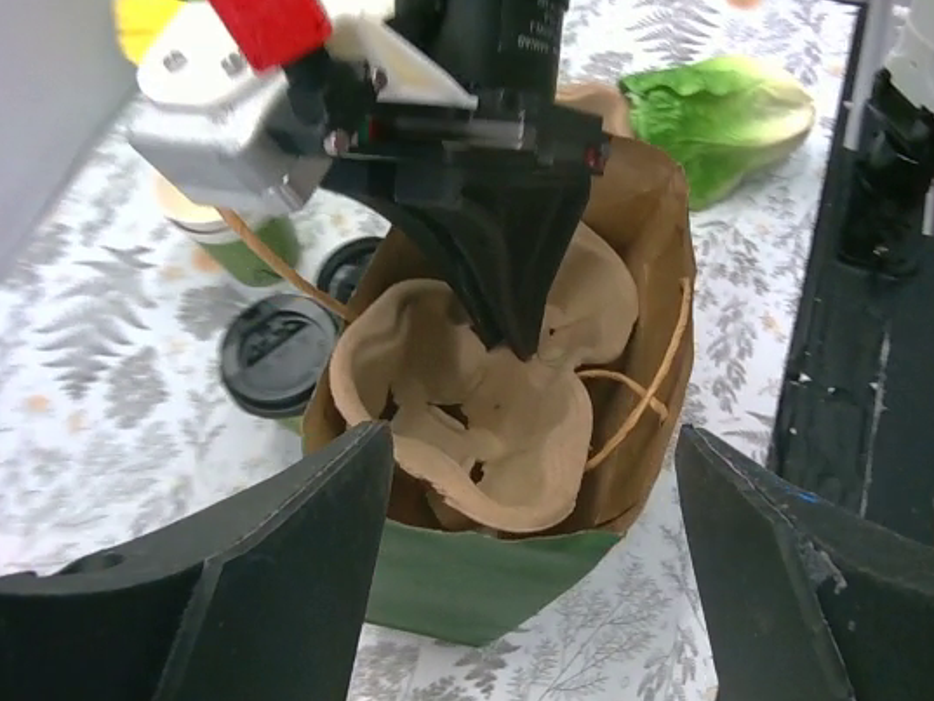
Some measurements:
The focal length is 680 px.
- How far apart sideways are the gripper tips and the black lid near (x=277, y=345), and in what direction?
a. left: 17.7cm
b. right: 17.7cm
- a. left: 17.7cm
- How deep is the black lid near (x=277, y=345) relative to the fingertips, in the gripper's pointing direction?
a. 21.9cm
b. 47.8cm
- a. 21.9cm
